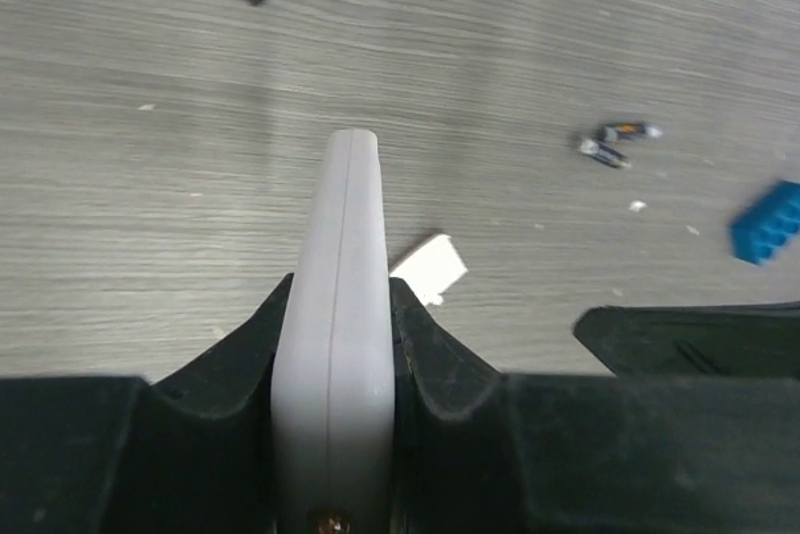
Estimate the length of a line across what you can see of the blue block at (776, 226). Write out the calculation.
True span ≈ 3.7 cm
Edges: (756, 203), (789, 241)
Span in the image = sqrt((789 - 756)^2 + (241 - 203)^2) = 50 px
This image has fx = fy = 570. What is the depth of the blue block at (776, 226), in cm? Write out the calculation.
Distance = focal length * true span / span in the image = 570 * 3.7 / 50 = 42.2 cm
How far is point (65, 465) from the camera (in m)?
0.033
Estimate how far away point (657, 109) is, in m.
0.370
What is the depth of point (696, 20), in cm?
36.3
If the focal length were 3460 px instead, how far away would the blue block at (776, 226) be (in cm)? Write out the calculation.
Distance = focal length * true span / span in the image = 3460 * 3.7 / 50 = 256.0 cm
